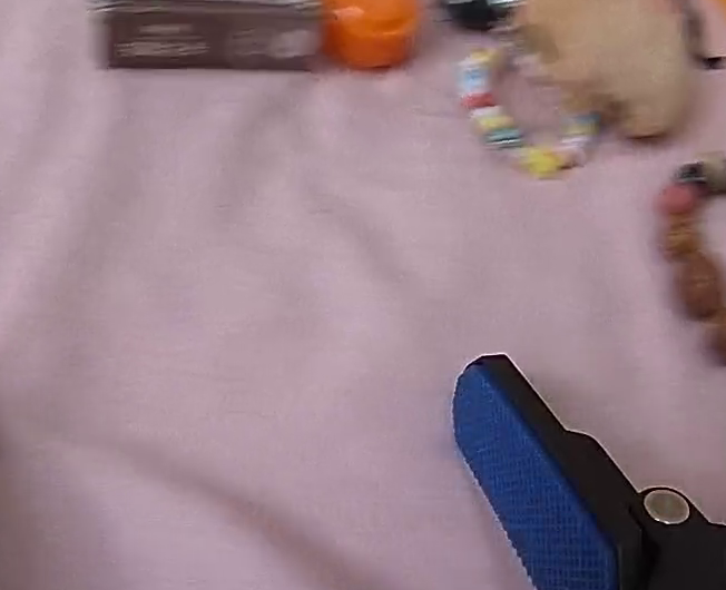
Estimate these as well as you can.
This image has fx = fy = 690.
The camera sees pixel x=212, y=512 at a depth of 10.7 cm.
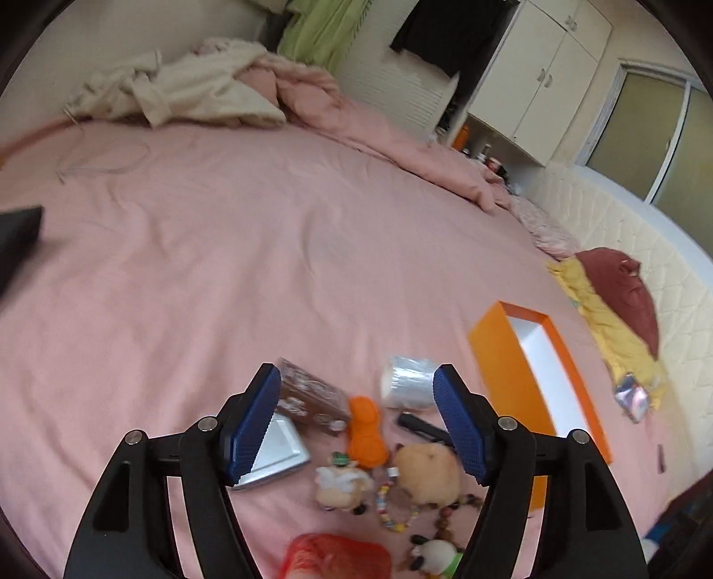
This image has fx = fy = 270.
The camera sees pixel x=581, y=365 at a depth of 42.2 cm.
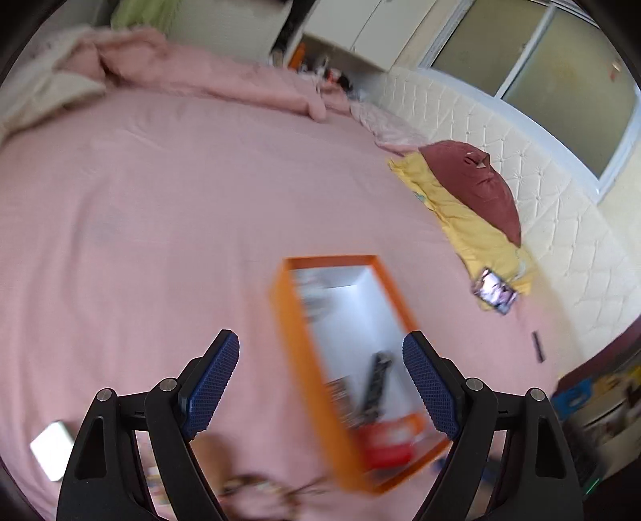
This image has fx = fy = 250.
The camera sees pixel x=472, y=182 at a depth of 54.3 cm.
